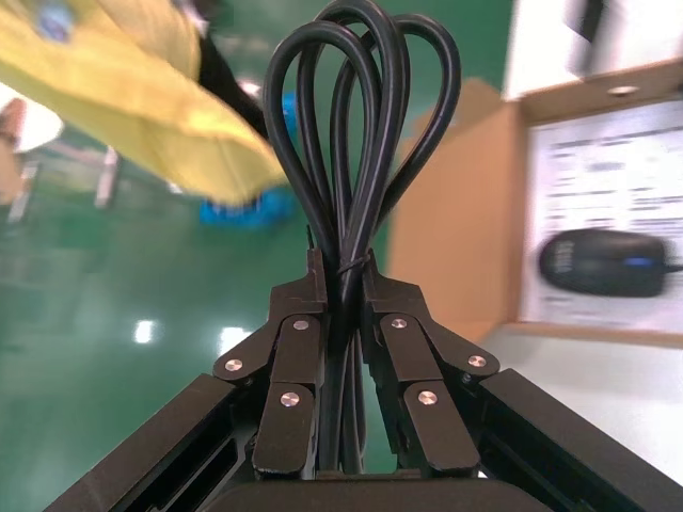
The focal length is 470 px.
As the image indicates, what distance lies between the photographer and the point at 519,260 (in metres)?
0.483

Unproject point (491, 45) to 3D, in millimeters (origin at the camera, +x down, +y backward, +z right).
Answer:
(-265, -597, 187)

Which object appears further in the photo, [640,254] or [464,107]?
[464,107]

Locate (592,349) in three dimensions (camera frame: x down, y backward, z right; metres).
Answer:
(0.086, -0.438, 0.230)

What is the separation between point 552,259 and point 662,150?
138 mm

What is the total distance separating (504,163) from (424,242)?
0.476 ft

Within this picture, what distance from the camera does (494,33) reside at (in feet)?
1.959

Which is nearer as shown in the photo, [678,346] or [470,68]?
[678,346]

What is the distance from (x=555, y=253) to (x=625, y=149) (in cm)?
12.3

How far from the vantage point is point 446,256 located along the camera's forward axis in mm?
543

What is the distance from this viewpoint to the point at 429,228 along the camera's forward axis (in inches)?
23.11

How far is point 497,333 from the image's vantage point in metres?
0.485

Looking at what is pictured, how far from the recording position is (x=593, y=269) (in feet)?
1.396

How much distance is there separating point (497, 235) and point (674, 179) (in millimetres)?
156

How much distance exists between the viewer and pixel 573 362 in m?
0.443

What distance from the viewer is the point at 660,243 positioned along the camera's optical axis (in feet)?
1.346

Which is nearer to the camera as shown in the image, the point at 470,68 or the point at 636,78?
the point at 636,78

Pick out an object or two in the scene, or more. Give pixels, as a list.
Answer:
- power cord (361, 127)
